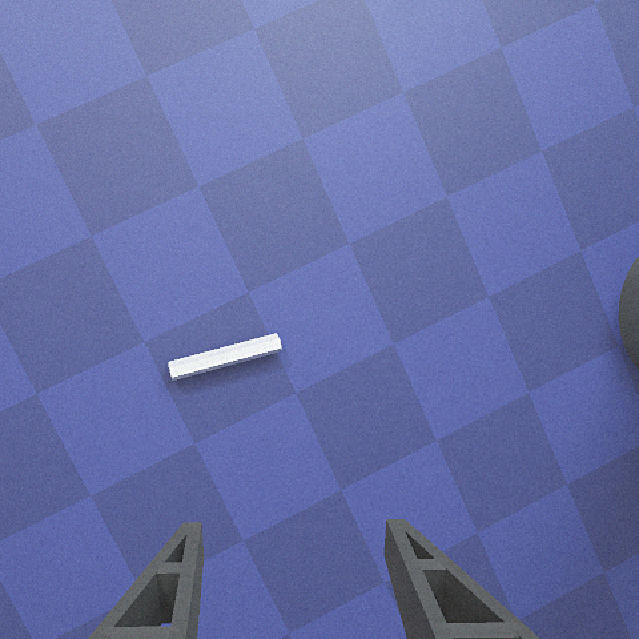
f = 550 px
Straight-line distance, gripper fingertips to the driver bit located at [224, 357]? [mm] Digits only. 115
Relative move from jaws to point [73, 49]? [mm] left: 90, up: 136, forward: 151
L/R offset to point [623, 413] from the tips? [mm] right: 185
